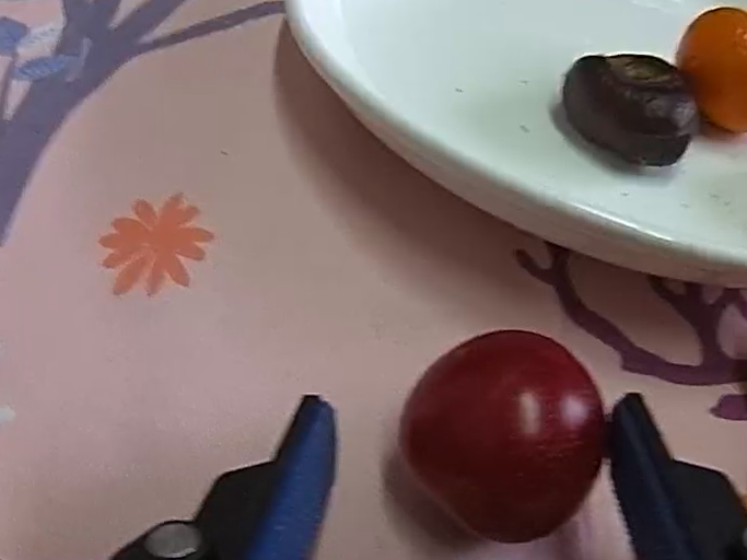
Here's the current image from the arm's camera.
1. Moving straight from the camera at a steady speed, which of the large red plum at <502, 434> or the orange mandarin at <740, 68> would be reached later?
The orange mandarin.
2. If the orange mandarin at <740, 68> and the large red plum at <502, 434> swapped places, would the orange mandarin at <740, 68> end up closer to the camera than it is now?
Yes.
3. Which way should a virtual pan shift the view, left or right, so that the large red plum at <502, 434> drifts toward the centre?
Right.
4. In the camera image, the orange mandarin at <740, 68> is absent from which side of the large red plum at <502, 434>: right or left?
Left.
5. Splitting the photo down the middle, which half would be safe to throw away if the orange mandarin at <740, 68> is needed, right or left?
Left.
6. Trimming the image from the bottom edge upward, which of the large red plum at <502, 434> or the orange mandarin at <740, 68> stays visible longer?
The orange mandarin.
